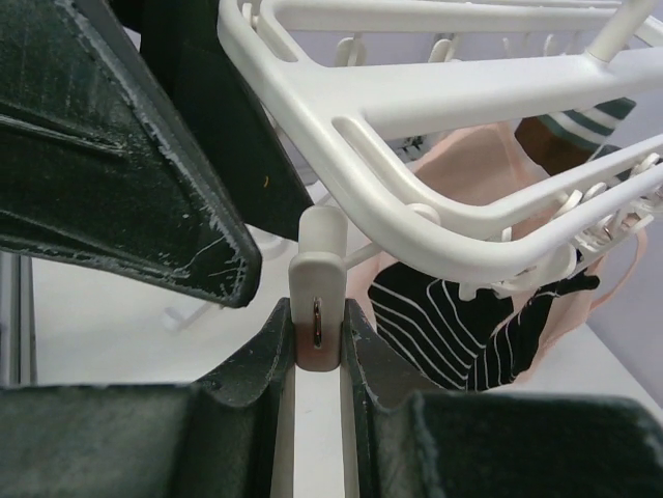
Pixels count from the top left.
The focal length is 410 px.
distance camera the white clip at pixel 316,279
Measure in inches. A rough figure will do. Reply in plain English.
The white clip at pixel 316,279 sits 4 in from the camera.
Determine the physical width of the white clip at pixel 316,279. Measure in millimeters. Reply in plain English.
The white clip at pixel 316,279 is approximately 15 mm in width.
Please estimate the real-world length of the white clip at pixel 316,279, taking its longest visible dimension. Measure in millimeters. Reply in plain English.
In real life, the white clip at pixel 316,279 is about 49 mm long.
